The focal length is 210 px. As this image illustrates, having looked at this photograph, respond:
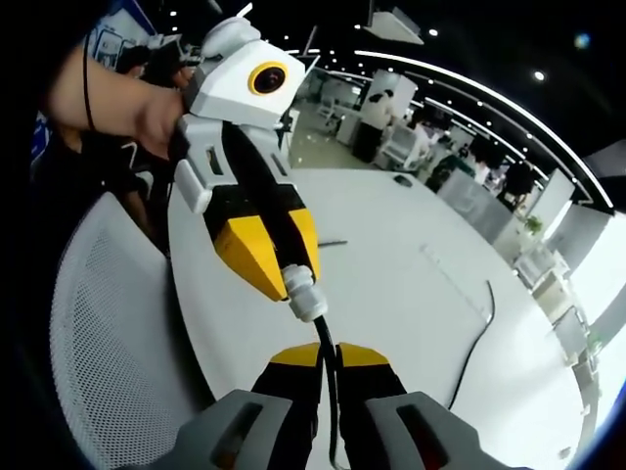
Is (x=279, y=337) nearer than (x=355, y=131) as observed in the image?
Yes

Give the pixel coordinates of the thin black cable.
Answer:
(329,364)

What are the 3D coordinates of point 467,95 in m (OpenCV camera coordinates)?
(3.160, -3.240, 2.796)

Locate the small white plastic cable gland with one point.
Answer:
(305, 294)

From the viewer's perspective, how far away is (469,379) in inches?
10.62

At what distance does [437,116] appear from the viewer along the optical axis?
240.3 cm

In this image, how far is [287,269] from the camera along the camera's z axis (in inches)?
4.43

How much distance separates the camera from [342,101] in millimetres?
4397

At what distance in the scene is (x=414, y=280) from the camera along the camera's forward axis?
0.439 m

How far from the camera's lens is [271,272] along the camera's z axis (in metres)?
0.102

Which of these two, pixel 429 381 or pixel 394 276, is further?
pixel 394 276

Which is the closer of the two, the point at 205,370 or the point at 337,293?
the point at 205,370

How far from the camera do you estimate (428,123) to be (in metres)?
2.455

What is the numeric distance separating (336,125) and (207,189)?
4.492 m

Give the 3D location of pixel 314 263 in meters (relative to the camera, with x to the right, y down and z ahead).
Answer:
(-0.005, 0.012, 0.121)

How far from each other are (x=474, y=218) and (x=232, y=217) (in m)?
1.170

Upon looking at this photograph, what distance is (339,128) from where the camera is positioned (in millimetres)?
3653

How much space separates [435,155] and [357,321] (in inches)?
185.43

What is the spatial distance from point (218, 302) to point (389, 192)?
0.722m
